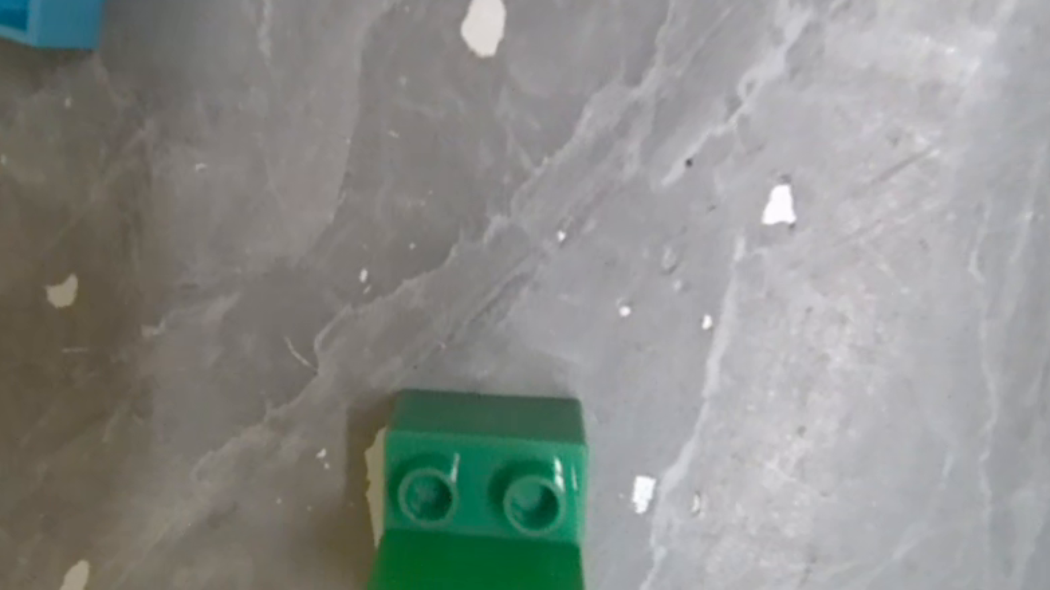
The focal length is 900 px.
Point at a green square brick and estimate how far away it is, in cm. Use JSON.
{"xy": [486, 459], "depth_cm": 12.9}
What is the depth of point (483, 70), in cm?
14.1
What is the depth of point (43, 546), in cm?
17.3
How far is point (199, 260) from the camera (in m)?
0.15
